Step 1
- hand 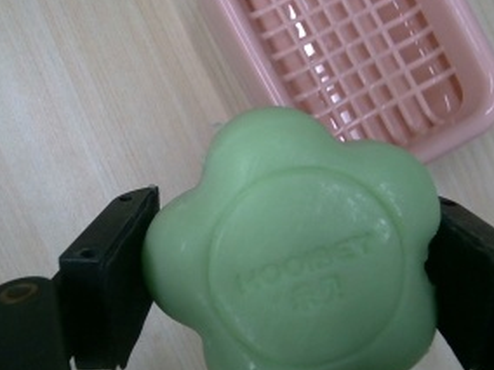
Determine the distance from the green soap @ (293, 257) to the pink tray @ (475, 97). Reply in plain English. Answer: Just about 118 millimetres.
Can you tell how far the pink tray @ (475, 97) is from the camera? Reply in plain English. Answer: That's 143 millimetres.
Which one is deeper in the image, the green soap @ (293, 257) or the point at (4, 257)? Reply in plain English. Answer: Looks like the point at (4, 257).
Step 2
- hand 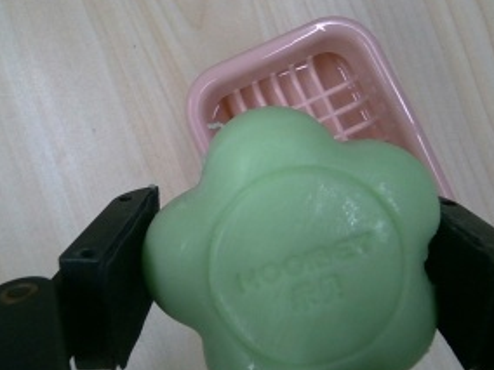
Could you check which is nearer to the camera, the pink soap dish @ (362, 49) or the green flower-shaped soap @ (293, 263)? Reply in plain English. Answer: the green flower-shaped soap
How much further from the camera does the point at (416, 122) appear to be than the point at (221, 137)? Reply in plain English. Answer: The gap is 76 millimetres.
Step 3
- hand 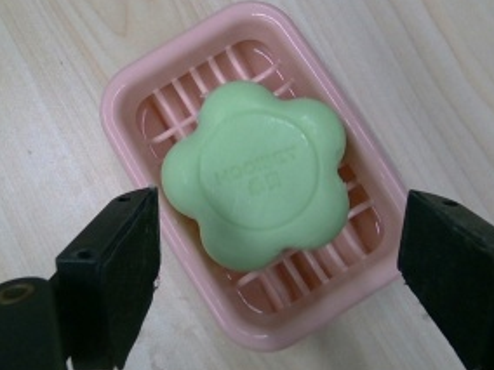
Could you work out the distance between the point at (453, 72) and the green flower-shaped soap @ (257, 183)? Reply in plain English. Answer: My estimate is 118 millimetres.
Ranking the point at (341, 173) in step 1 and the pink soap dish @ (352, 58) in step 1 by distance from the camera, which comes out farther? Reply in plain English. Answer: The pink soap dish @ (352, 58) in step 1 is further.
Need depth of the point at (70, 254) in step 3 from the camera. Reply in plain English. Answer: 66 millimetres from the camera.
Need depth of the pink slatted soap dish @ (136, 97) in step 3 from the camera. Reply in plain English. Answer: 148 millimetres or so.
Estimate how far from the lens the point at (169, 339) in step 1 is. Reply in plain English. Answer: I'd estimate 165 millimetres.
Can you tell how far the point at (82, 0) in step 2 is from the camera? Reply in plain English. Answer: The point at (82, 0) in step 2 sits about 182 millimetres away.
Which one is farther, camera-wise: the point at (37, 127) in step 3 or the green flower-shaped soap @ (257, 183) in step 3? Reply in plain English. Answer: The more distant is the point at (37, 127) in step 3.
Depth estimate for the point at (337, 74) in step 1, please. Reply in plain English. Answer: I'd say 157 millimetres.
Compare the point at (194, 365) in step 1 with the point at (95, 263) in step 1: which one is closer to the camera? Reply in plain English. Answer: The point at (95, 263) in step 1 is closer to the camera.
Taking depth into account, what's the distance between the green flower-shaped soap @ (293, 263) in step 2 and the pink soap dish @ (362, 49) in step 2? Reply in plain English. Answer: Approximately 113 millimetres.
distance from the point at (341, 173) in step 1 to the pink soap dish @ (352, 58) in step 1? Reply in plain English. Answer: 104 millimetres
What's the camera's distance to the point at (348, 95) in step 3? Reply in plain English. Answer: Around 174 millimetres.
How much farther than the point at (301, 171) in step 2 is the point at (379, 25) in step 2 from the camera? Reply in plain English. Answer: 115 millimetres farther.
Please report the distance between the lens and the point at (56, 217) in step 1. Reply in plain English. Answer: Maybe 164 millimetres.
